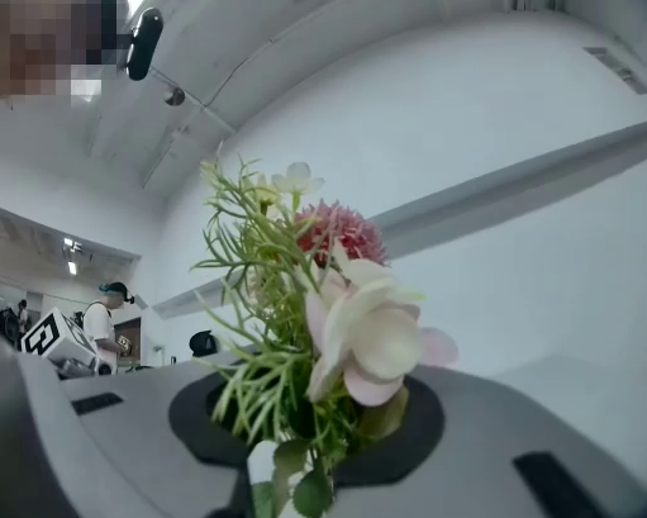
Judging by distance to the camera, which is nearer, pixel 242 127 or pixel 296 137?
pixel 296 137

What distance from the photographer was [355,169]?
864 millimetres

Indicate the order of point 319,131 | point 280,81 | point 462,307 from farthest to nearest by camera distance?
point 280,81
point 319,131
point 462,307

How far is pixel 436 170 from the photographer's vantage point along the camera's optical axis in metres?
0.675

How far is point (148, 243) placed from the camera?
1945 mm

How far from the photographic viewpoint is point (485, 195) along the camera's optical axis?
68.3 cm

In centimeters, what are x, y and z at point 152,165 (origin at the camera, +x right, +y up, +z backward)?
(-226.6, 124.2, -183.2)

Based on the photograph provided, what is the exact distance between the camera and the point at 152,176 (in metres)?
1.874

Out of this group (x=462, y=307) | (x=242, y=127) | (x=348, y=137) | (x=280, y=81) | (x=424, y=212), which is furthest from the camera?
(x=242, y=127)

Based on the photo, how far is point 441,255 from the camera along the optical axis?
2.433 ft

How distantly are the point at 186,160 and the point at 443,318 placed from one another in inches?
111.25

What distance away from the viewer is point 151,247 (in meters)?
1.970

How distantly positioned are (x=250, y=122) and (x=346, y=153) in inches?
53.47

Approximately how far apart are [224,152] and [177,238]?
103.3cm

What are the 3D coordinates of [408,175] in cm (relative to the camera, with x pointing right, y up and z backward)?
(35.9, 34.8, -73.0)

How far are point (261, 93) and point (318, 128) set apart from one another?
0.977 m

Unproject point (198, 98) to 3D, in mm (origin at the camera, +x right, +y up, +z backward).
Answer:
(-1168, 1520, -1250)

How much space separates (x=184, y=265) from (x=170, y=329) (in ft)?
2.964

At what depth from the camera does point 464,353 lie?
1.981 ft

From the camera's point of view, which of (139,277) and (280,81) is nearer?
(280,81)

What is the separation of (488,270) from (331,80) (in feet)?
5.392

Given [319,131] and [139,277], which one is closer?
[319,131]

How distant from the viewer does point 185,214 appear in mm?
1747
